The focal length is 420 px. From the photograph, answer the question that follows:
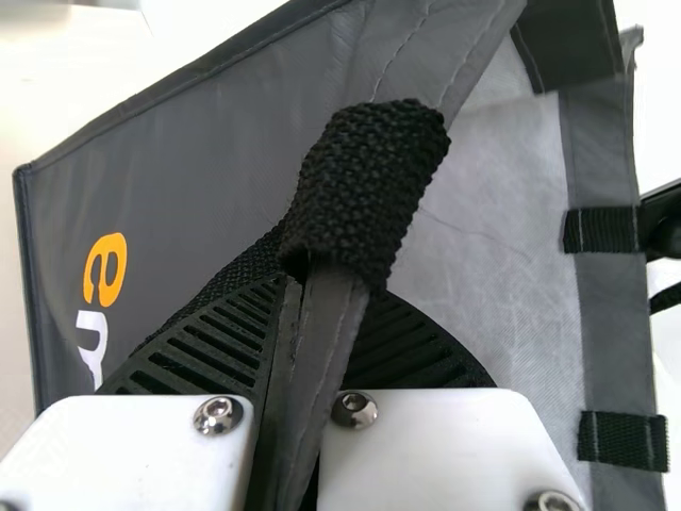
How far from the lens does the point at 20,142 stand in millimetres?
480

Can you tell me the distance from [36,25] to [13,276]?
13.46 inches

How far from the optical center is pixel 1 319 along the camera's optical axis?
0.410m

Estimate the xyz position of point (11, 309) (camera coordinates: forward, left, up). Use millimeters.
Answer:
(417, 333, -55)

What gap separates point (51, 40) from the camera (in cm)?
54.0

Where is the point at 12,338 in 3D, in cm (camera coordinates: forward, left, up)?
(40.9, 32.5, -8.2)

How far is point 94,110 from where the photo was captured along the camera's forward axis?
0.541 m

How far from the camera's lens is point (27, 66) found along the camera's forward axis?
512 millimetres

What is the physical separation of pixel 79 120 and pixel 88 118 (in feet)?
0.041

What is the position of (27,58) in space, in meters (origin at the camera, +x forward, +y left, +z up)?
(0.515, 0.391, 0.245)

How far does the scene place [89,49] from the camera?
0.571 meters

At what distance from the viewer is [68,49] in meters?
0.553

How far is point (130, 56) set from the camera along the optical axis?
1.983 feet

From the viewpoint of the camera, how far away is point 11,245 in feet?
1.426
